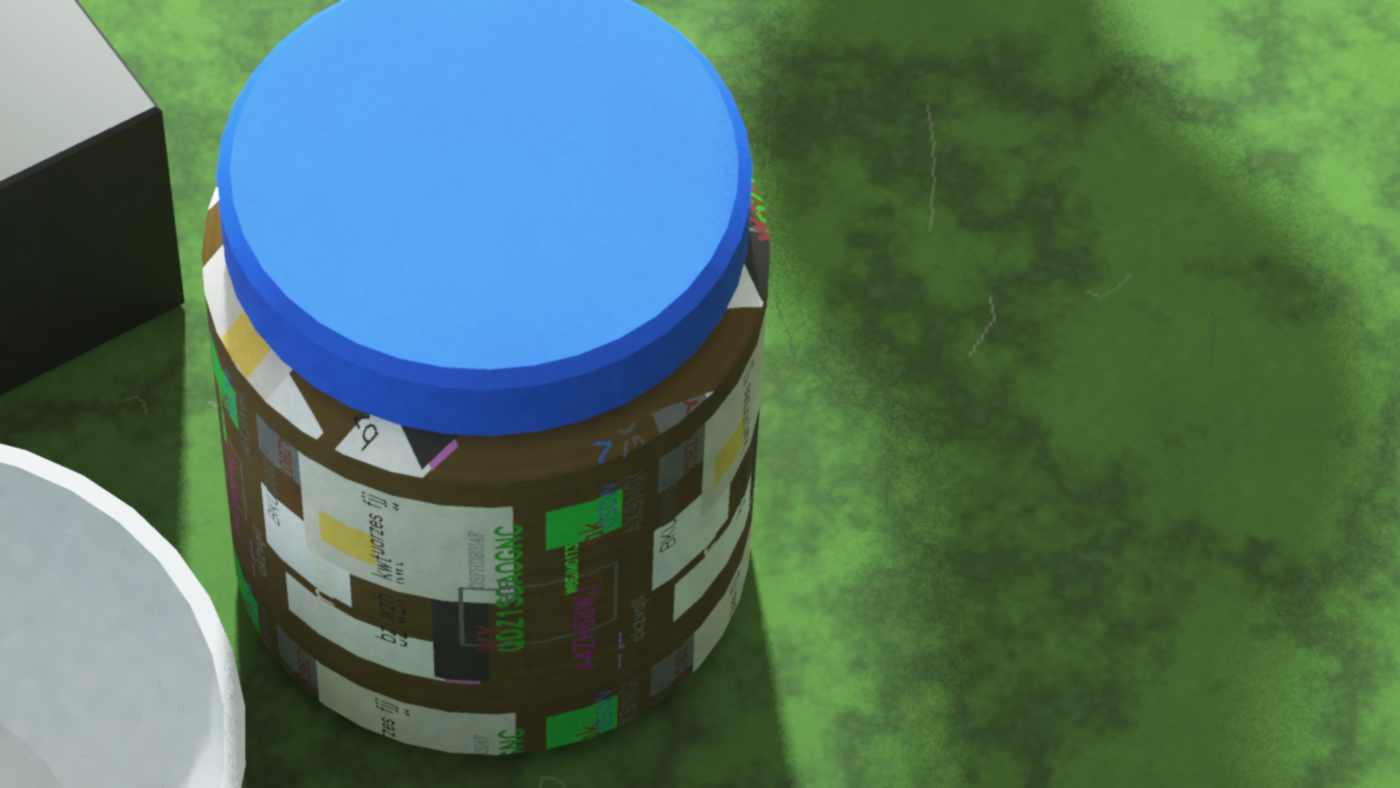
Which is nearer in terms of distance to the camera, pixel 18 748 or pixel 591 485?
pixel 591 485

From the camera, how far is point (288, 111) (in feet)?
1.998

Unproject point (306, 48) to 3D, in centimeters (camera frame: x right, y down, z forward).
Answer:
(-5.6, -4.9, 61.6)

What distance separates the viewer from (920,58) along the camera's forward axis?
748 mm

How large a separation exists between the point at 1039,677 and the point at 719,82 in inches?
4.68

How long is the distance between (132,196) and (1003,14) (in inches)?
6.43

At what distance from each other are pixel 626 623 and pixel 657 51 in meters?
0.086

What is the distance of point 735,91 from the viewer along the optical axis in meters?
0.742

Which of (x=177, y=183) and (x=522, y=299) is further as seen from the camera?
(x=177, y=183)

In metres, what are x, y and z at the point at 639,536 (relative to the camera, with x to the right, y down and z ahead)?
(-0.009, 0.021, 0.621)

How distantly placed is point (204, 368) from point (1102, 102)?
16.2cm

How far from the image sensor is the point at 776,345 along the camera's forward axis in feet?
2.335

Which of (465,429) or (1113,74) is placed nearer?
(465,429)

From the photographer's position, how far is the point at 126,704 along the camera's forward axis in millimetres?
650

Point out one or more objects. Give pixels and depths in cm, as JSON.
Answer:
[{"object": "jar", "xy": [488, 363], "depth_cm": 58.5}]

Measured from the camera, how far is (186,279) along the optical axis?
71.6cm

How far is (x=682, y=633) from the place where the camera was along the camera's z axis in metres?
0.655

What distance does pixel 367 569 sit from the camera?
0.622 metres
